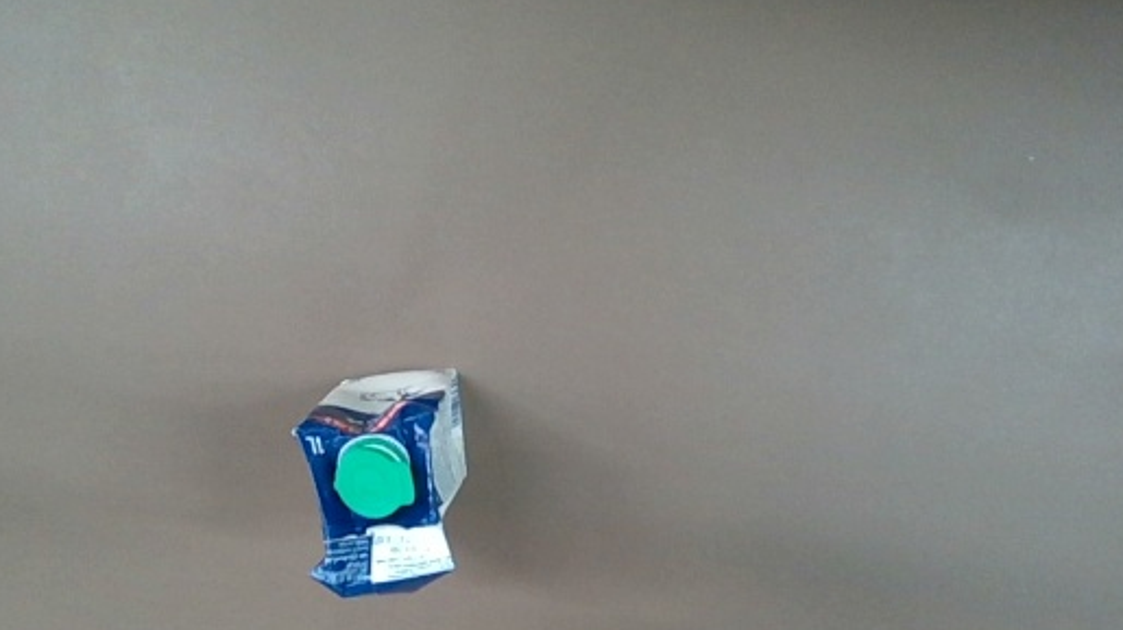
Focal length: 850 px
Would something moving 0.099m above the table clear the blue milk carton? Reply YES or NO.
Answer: NO
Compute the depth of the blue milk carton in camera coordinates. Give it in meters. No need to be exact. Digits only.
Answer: 0.34
